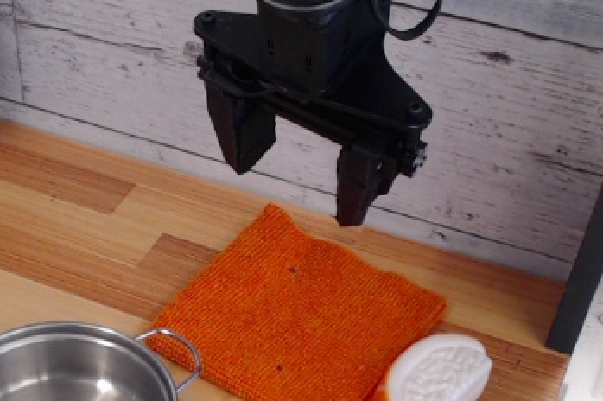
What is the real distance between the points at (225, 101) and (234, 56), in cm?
2.1
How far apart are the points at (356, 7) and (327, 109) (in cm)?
4.6
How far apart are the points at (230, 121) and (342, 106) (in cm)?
5.9
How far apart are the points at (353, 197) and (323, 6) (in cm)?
8.7
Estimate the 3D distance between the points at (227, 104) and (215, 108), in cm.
0.9
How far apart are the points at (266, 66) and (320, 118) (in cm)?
3.0
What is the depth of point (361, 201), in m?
0.407
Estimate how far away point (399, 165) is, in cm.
39.1
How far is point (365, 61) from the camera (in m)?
0.389
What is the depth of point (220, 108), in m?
0.422
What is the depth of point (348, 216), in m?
0.422
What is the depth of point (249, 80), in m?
0.415
